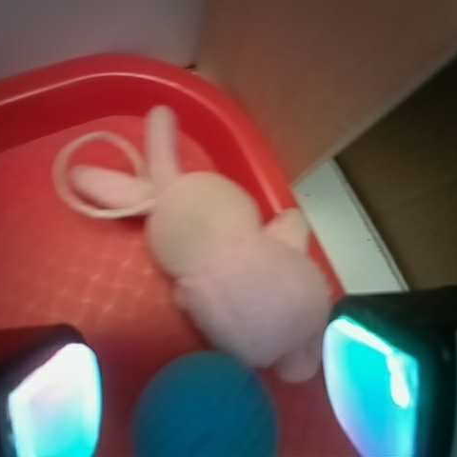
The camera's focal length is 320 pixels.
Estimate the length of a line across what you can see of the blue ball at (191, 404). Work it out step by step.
Actual span ≈ 3.5 cm
Endpoints: (138, 404), (272, 404)
Span in the image = 272 - 138 = 134 px
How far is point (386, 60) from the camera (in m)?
0.067
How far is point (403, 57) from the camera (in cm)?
6.4
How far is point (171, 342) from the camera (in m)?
0.106
